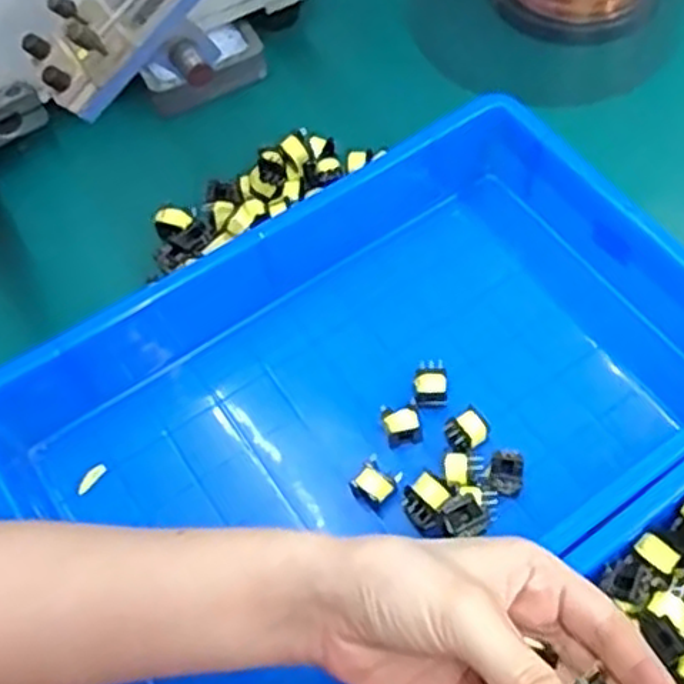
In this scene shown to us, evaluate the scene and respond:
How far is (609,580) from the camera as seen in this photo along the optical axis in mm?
381

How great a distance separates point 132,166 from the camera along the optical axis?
0.642m

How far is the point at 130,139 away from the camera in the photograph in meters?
0.627

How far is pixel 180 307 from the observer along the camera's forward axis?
0.524 metres

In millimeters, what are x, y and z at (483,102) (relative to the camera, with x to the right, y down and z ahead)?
(88, -149, 522)

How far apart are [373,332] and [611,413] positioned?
0.148m

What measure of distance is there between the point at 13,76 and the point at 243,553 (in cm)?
38.5

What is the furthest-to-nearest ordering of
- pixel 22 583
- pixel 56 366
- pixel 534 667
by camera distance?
pixel 56 366, pixel 22 583, pixel 534 667

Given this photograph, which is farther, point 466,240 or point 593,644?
point 466,240

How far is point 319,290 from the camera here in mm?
533

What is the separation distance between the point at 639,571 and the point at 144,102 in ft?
1.472

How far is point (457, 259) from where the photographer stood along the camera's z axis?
54.0 centimetres

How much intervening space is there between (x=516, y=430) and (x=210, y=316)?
196 millimetres

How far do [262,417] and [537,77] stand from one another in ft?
1.096

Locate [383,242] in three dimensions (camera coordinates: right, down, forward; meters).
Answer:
(0.027, -0.064, 0.545)

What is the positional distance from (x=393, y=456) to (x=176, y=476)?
0.395ft

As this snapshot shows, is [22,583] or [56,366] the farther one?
[56,366]

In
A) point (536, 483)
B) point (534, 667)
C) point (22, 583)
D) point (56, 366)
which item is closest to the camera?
point (534, 667)

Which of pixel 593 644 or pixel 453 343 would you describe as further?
pixel 453 343

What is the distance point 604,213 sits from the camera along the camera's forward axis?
1.640 feet

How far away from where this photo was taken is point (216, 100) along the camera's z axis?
0.635 m

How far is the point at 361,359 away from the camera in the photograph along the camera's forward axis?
1.681 ft

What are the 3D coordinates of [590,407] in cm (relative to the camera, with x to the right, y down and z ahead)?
(14.3, 3.8, 48.2)
